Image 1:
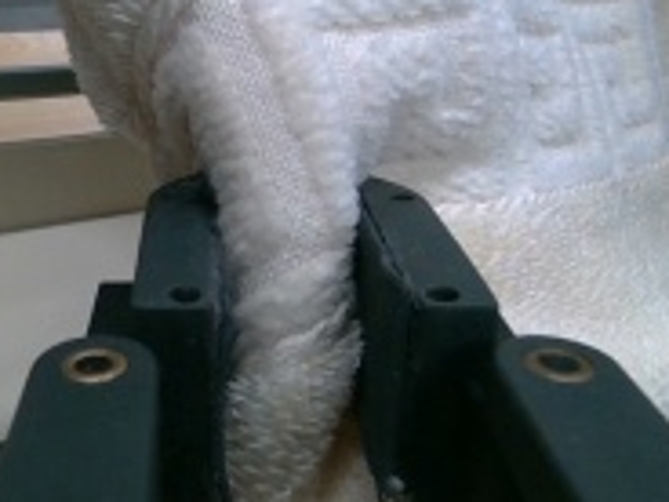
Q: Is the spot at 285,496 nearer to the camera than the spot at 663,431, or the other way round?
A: the spot at 663,431
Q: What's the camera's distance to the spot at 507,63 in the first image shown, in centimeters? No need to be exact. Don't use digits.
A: thirteen centimetres
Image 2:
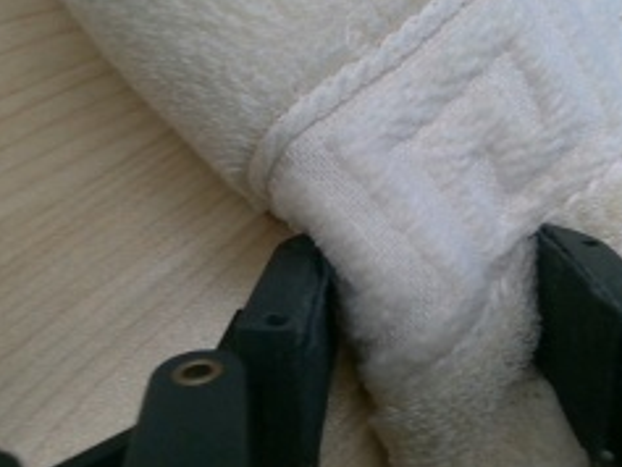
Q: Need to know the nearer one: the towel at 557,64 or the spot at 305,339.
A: the spot at 305,339
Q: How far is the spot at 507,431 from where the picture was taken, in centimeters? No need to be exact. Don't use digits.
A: eight centimetres
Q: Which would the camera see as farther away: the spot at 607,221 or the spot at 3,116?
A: the spot at 3,116
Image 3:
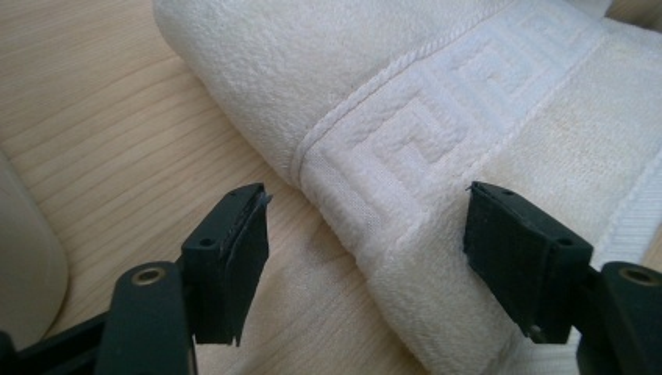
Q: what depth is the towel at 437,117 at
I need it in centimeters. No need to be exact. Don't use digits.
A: twelve centimetres
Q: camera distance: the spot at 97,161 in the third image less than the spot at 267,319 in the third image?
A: no
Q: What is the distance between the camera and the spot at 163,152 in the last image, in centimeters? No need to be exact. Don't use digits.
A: fifteen centimetres
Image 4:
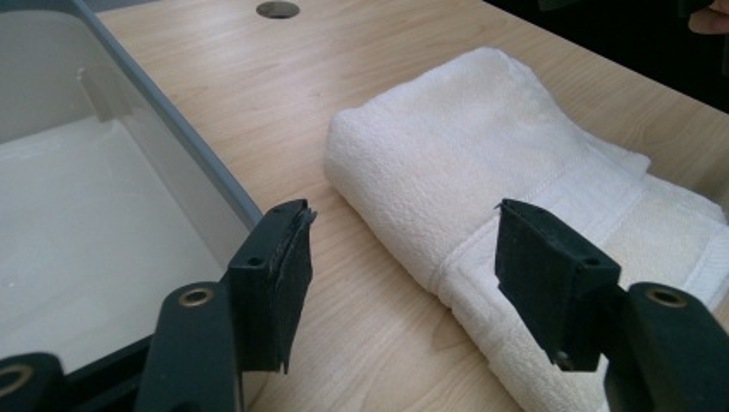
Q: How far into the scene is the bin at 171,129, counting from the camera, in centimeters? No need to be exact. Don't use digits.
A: sixteen centimetres
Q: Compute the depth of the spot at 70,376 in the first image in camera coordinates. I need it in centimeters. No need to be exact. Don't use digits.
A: seven centimetres
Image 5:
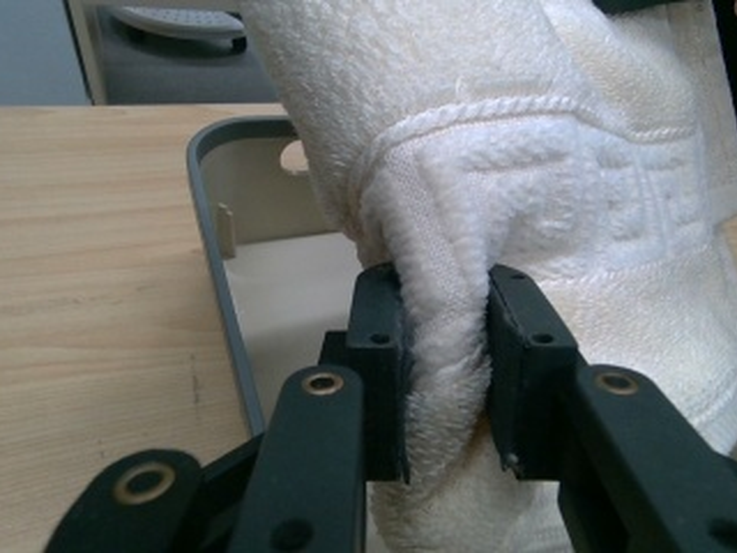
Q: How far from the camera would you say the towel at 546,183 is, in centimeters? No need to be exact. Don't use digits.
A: eleven centimetres
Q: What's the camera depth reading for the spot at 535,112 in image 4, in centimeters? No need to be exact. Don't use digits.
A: twenty-six centimetres
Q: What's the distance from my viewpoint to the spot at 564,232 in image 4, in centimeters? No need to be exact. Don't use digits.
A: eight centimetres
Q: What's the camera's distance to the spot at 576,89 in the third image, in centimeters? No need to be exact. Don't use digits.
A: thirteen centimetres
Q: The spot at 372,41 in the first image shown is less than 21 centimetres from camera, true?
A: yes
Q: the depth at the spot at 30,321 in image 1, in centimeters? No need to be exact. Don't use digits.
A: thirty-two centimetres
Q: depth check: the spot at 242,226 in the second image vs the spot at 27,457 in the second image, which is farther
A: the spot at 242,226 in the second image
